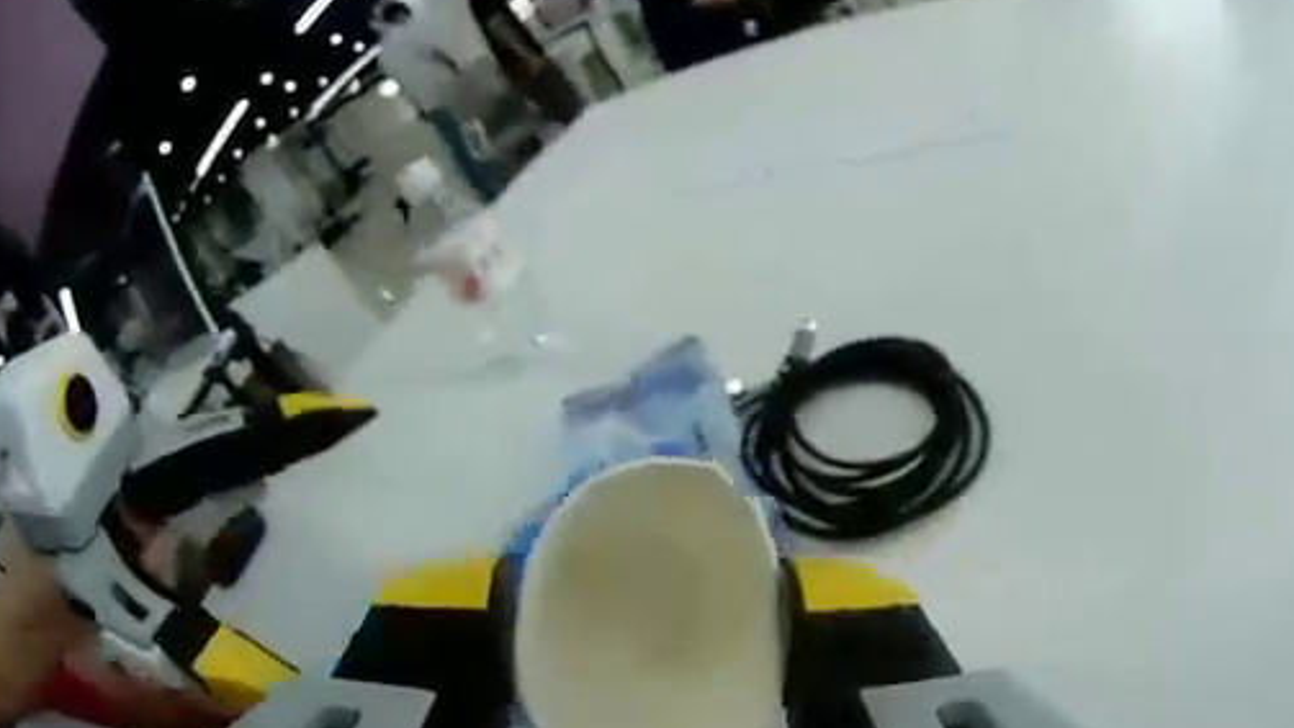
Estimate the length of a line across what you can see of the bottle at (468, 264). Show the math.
Actual span ≈ 5.5 cm
Edge pixels: (443, 284), (500, 239)
Span in pixels = √((500 - 443)² + (284 - 239)²) = 73 px
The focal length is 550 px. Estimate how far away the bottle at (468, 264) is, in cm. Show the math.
Depth = focal length · actual span / span in pixels = 550 · 5.5 / 73 = 41.4 cm
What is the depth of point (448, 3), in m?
2.94
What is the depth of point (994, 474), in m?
0.19
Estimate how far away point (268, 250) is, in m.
4.09
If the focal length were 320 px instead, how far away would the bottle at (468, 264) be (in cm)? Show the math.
Depth = focal length · actual span / span in pixels = 320 · 5.5 / 73 = 24.1 cm
